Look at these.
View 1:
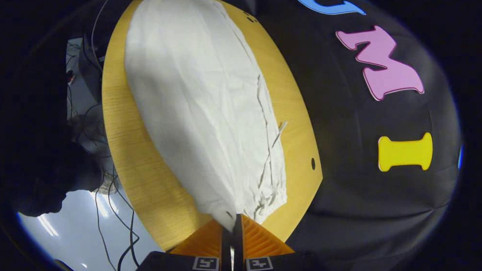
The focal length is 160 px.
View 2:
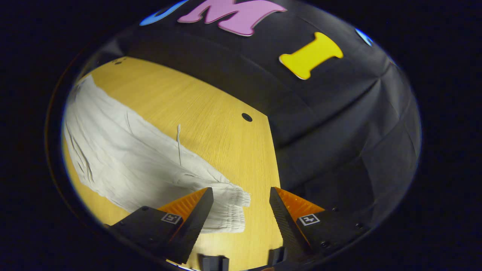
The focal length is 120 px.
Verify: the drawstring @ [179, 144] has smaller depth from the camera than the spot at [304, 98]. Yes.
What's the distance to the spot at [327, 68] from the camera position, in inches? 14.7in.
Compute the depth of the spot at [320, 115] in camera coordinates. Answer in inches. 23.2in.
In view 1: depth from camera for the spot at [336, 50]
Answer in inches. 19.3in.
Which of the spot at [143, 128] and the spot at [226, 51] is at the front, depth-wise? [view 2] The spot at [143, 128].
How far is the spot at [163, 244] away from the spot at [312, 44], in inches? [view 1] 35.5in.
